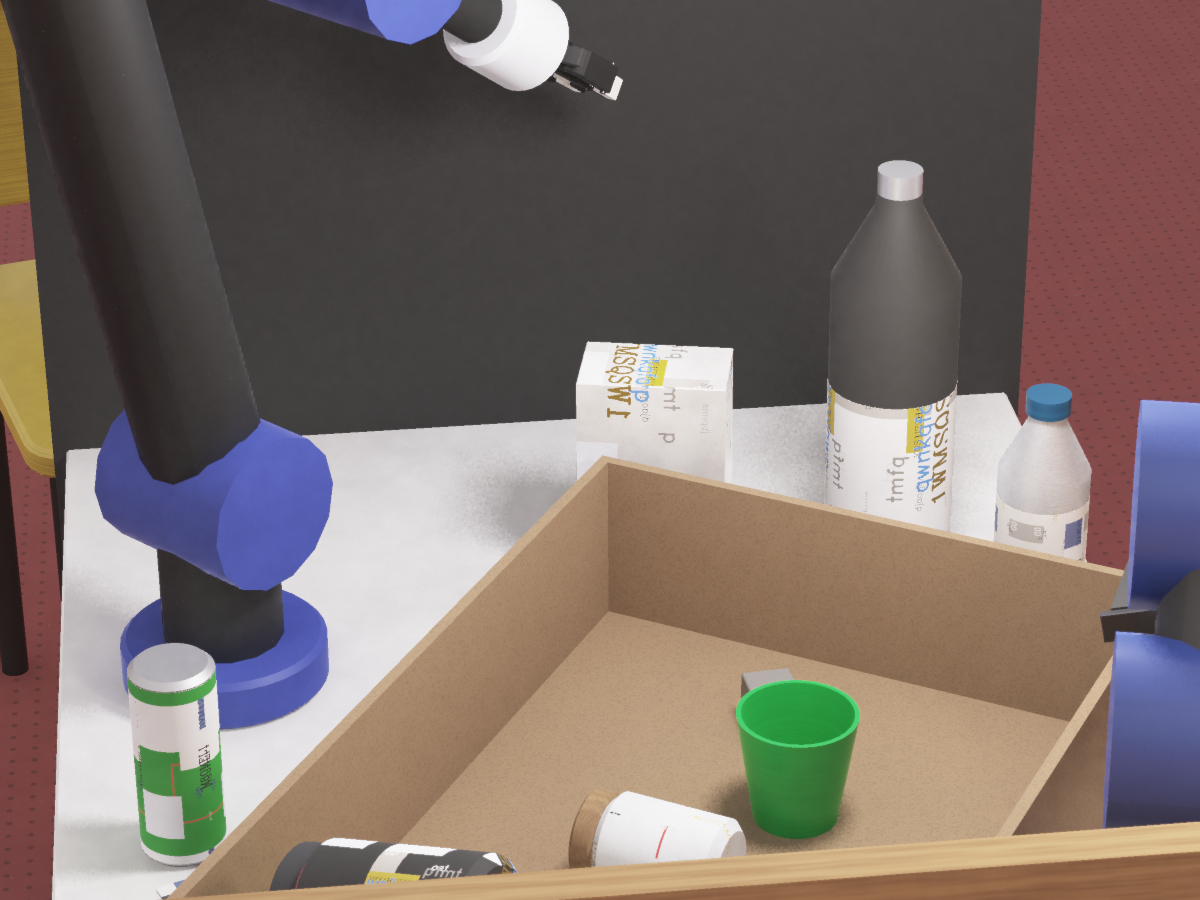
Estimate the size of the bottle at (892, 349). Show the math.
Real span ≈ 24.8 cm
Edge pixels: (885, 517), (902, 160)
Apparent span = √((902 - 885)² + (517 - 160)²) = 357 px
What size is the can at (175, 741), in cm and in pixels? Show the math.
Real span ≈ 14.1 cm
Edge pixels: (169, 643), (184, 866)
Apparent span = √((184 - 169)² + (866 - 643)²) = 224 px
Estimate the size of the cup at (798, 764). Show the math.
Real span ≈ 9.9 cm
Edge pixels: (798, 680), (798, 838)
Apparent span = 838 - 680 = 158 px
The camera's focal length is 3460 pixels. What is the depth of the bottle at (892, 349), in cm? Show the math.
Depth = focal length × real span / apparent span = 3460 × 24.8 / 357 = 240.4 cm
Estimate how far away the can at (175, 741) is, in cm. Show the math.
Depth = focal length × real span / apparent span = 3460 × 14.1 / 224 = 217.8 cm
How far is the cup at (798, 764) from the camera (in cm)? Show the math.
Depth = focal length × real span / apparent span = 3460 × 9.9 / 158 = 216.8 cm
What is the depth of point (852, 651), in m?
2.312
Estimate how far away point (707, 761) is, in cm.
222.3
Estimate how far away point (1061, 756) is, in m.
2.015
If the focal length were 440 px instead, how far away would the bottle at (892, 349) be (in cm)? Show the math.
Depth = focal length × real span / apparent span = 440 × 24.8 / 357 = 30.6 cm
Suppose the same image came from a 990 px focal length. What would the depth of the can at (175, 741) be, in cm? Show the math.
Depth = focal length × real span / apparent span = 990 × 14.1 / 224 = 62.3 cm
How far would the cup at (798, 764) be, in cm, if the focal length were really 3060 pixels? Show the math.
Depth = focal length × real span / apparent span = 3060 × 9.9 / 158 = 191.7 cm
